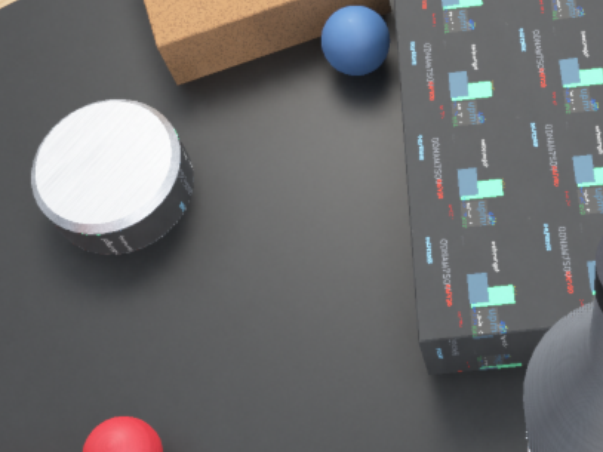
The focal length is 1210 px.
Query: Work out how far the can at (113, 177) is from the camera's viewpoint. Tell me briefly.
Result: Close to 67.8 cm.
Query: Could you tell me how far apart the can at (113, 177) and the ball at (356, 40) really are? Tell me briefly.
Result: Straight line: 15.4 cm.
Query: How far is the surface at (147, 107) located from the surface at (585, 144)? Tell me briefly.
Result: Approximately 24.8 cm.
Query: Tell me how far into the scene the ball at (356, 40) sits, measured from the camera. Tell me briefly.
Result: Its depth is about 68.6 cm.
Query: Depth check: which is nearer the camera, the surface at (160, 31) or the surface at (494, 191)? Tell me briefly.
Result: the surface at (494, 191)
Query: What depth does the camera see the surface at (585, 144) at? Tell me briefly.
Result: Somewhere near 61.3 cm.
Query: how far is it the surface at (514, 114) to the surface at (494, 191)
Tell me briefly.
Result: Roughly 4.6 cm in a straight line.
